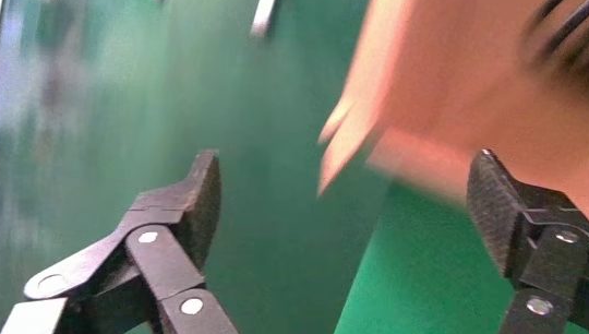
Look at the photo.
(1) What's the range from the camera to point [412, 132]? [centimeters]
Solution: ~30.8 centimetres
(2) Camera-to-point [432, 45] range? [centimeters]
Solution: ~29.5 centimetres
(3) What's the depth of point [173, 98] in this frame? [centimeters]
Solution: ~179.9 centimetres
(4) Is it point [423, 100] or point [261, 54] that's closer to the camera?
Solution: Point [423, 100]
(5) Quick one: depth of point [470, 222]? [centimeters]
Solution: ~29.4 centimetres
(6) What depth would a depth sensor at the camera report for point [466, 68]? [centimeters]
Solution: ~29.9 centimetres
